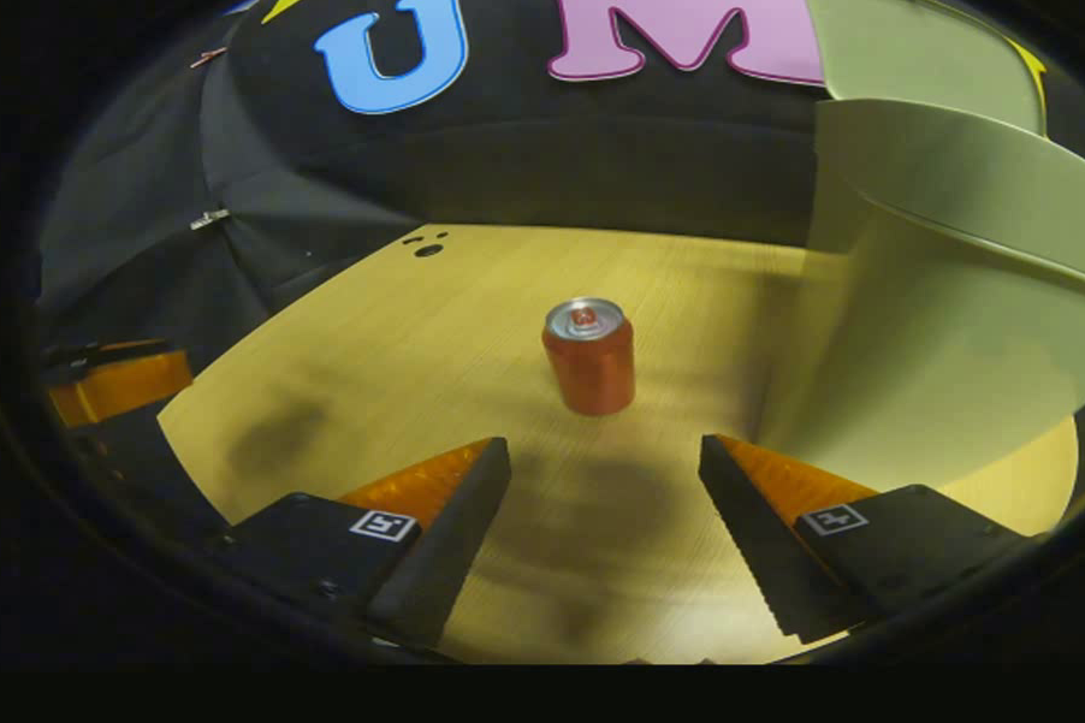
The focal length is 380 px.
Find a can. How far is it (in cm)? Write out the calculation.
Pixel: (590, 335)
Edges: (550, 361), (632, 351)
Span in pixels = √((632 - 550)² + (361 - 351)²) = 83 px
Physical span ≈ 6.4 cm
Depth = focal length × physical span / span in pixels = 380 × 6.4 / 83 = 29.3 cm
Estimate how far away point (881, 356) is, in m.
0.120
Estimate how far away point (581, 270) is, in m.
0.587
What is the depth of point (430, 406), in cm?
37.0
